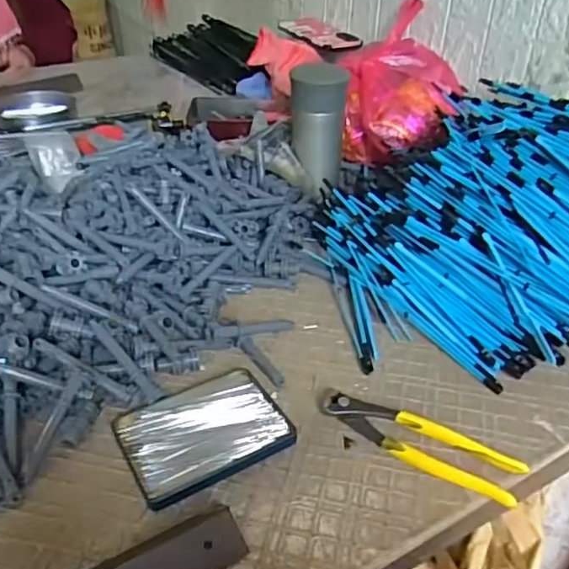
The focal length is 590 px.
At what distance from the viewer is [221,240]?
26.42 inches

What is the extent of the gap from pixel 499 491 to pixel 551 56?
1.752 ft

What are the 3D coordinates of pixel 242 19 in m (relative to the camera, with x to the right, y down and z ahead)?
(-0.091, -0.580, 1.340)

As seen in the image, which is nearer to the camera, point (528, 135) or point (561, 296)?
point (561, 296)

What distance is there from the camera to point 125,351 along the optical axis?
1.749ft

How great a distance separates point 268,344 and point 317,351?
0.048m

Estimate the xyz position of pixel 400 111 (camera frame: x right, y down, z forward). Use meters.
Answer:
(0.162, -0.240, 0.835)

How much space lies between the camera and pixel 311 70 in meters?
0.732

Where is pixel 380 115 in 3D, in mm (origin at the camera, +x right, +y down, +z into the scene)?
(134, -235, 839)

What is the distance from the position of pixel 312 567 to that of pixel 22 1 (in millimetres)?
1387

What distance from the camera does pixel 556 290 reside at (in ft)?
1.725

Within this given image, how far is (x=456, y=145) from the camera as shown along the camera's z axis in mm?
610

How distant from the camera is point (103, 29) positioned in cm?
201.6

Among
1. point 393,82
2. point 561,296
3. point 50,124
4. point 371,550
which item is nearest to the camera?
point 371,550

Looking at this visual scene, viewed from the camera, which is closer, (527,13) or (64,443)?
(64,443)

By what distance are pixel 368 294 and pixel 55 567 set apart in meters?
0.378

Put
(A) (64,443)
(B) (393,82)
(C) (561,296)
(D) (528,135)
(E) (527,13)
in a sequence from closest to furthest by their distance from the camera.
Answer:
(A) (64,443)
(C) (561,296)
(D) (528,135)
(E) (527,13)
(B) (393,82)

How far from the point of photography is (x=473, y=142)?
0.608m

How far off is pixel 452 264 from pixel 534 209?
9.2 cm

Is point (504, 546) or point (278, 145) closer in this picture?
point (278, 145)

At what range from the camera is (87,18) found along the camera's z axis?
6.505 feet

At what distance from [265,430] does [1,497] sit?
0.663 ft

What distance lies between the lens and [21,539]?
1.356ft
